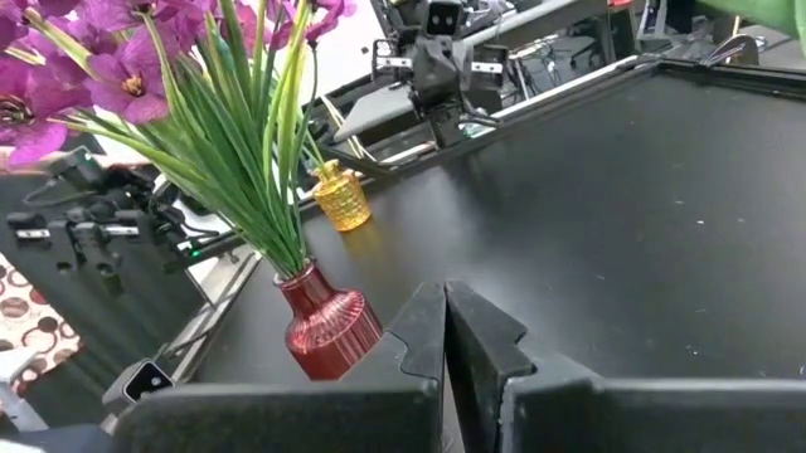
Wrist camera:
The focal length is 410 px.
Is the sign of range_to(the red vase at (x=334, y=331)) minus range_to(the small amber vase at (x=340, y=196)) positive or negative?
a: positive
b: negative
b

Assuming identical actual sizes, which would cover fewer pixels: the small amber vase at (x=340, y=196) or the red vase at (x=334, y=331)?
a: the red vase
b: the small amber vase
b

